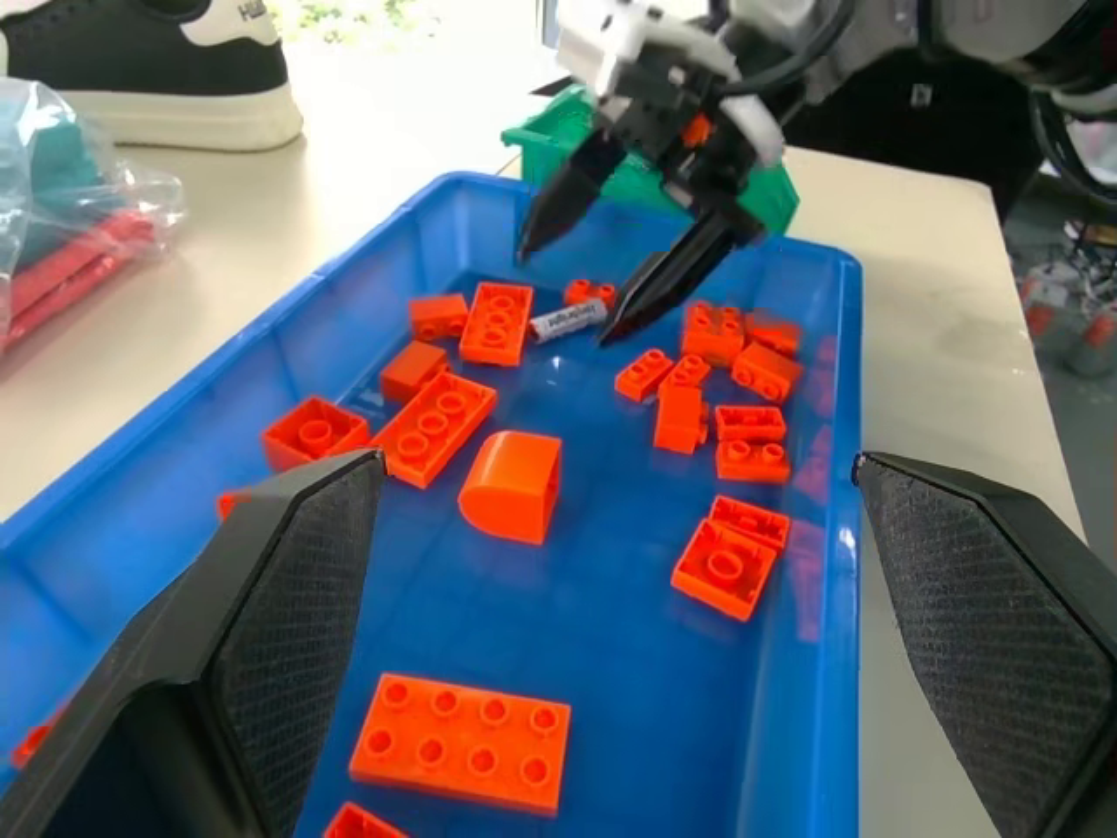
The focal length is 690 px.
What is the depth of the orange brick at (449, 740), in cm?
19.7
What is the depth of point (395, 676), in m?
0.205
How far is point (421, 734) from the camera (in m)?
0.196
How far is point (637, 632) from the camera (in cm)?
23.7
